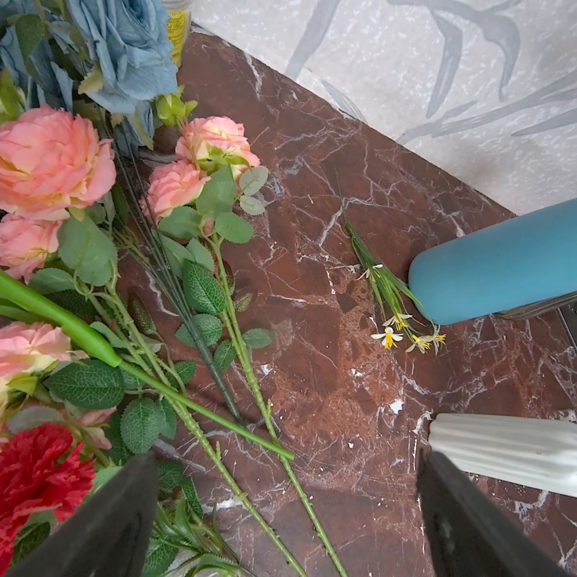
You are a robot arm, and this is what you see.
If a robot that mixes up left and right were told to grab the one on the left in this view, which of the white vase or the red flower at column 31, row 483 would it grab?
the white vase
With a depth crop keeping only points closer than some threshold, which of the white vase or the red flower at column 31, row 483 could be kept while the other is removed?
the red flower
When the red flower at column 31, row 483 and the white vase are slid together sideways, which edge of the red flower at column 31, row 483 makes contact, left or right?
right
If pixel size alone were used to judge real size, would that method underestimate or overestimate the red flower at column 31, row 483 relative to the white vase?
overestimate
